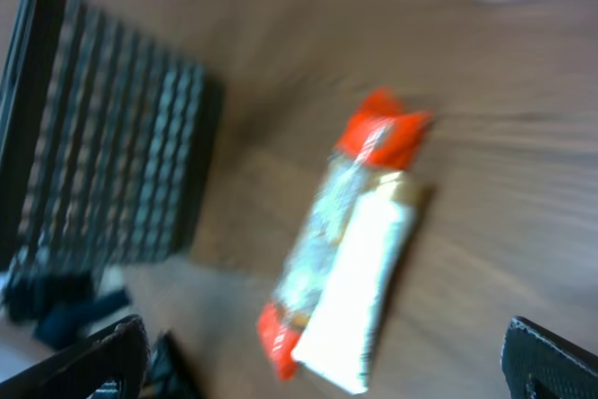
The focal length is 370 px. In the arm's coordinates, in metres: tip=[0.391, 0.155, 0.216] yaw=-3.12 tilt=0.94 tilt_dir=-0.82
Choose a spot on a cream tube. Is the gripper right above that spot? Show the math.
Cream tube: pixel (333, 349)
Where the gripper would land: (539, 304)
Offset right in the picture ≈ -0.172 m
Offset up in the picture ≈ -0.047 m
Picture right, in the arm's axes = (cos(yaw), sin(yaw)) = (cos(-3.12), sin(-3.12)) = (-1.000, -0.022)
Picture up, in the arm's axes = (-sin(yaw), cos(yaw)) = (0.022, -1.000)
Move = offset right × picture right + offset up × picture up = -0.172 × (-1.000, -0.022) + (-0.047) × (0.022, -1.000) = (0.171, 0.051) m
Target = tip + move = (0.391, 0.155) + (0.171, 0.051) = (0.562, 0.206) m
Length of the move = √(0.171² + 0.051²) = 0.178 m
Lined up (within 0.02 m)? 0.178 ≥ 0.02, so no
